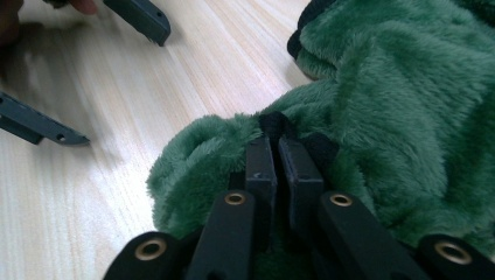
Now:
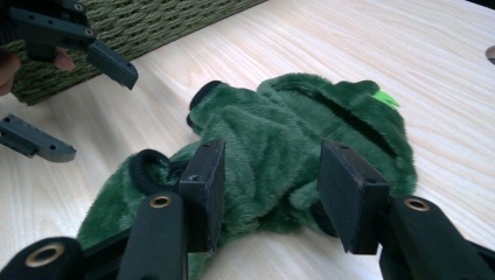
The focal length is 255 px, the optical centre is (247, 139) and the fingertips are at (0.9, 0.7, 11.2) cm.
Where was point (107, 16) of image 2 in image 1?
out of view
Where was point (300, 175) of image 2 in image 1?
out of view
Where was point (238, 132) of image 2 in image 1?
[414, 72]
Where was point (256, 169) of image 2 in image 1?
[447, 145]
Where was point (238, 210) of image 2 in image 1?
[419, 221]
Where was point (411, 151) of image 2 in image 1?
out of view
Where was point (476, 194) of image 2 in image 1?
out of view
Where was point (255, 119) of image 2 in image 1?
[452, 49]
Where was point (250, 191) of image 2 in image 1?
[435, 187]
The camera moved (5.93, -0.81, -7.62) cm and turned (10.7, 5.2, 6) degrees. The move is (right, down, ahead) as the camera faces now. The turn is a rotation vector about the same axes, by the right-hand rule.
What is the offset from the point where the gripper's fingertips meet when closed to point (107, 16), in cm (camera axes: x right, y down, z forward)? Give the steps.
In image 1: out of view, so can't triangulate
Estimated depth ≈ 26.5 cm
Right of the camera ≈ -14.6 cm
Down from the camera ≈ -13.0 cm
From the fingertips = (right, down, depth) − fingertips = (-14.6, -13.0, 26.5) − (0.9, 0.7, 11.2) = (-15.5, -13.7, 15.3) cm
Between the fingers? no
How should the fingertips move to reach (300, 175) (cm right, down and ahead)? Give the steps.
In image 1: out of view, so can't triangulate
Estimated depth ≈ 15.5 cm
Right of the camera = (x − centre x) × depth / focal length = (300 − 247) × 15.5 / 255 = 3.2 cm
Down from the camera = (y − centre y) × depth / focal length = (175 − 139) × 15.5 / 255 = 2.2 cm
From the fingertips = (right, down, depth) − fingertips = (3.2, 2.2, 15.5) − (0.9, 0.7, 11.2) = (2.3, 1.5, 4.3) cm
Between the fingers? no
